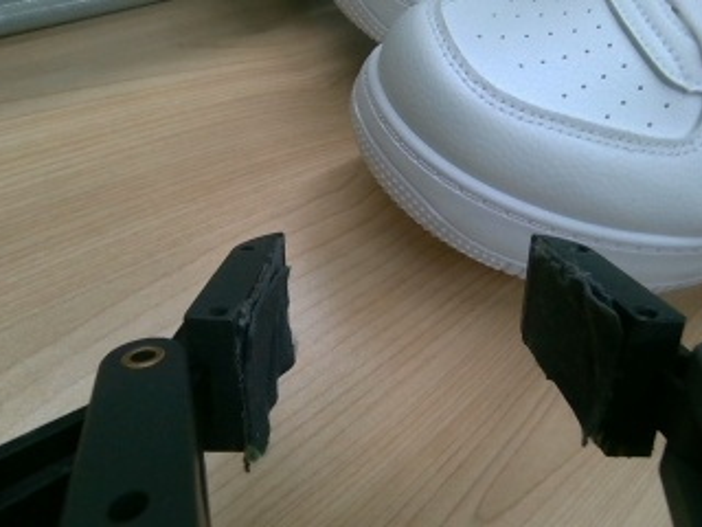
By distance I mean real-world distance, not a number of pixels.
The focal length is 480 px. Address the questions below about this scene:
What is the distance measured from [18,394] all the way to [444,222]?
137mm

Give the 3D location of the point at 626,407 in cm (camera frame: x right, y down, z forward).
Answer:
(4.3, 2.3, 7.4)

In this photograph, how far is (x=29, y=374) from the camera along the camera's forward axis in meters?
0.140

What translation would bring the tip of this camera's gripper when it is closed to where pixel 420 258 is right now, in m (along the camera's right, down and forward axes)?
(0.016, -0.004, 0.084)

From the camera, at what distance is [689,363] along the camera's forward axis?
0.223ft

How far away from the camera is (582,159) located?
0.441 feet

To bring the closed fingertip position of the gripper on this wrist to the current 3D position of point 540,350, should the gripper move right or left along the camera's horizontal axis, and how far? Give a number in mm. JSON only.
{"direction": "right", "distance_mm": 27}

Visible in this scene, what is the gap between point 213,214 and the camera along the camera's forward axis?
0.591 feet

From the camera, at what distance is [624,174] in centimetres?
13.5

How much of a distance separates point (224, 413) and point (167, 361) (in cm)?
1.3

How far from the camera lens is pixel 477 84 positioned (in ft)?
0.442

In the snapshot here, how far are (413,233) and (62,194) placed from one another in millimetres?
132

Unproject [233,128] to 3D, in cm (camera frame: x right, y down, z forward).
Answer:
(-5.0, -5.7, 20.2)

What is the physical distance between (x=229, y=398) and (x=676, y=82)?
0.483 ft

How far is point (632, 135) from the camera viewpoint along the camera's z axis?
5.33 inches

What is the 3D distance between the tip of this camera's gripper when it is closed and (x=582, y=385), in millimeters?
45

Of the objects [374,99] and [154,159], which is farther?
[154,159]

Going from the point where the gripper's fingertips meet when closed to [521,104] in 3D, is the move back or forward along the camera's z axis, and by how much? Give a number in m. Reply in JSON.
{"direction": "forward", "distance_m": 0.022}

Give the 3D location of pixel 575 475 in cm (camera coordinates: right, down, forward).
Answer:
(8.1, 7.6, 16.8)

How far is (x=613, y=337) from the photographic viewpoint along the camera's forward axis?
7.3cm

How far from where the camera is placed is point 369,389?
164mm

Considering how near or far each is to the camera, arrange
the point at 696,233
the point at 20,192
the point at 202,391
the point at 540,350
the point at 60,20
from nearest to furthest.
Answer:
the point at 202,391
the point at 540,350
the point at 696,233
the point at 20,192
the point at 60,20

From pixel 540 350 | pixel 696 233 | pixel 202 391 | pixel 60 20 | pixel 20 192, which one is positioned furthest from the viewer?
pixel 60 20

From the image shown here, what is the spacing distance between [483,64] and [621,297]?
0.285 ft

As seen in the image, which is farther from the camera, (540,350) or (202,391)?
(540,350)

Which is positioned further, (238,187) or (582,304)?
(238,187)

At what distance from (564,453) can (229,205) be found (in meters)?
0.155
